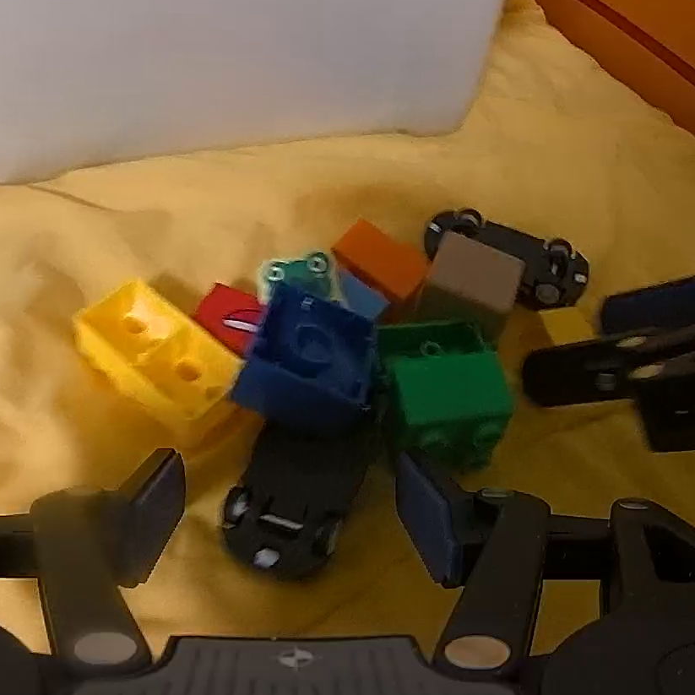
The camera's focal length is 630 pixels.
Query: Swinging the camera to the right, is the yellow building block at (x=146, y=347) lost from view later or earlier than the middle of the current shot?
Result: earlier
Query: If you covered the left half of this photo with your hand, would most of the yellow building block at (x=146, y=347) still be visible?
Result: no
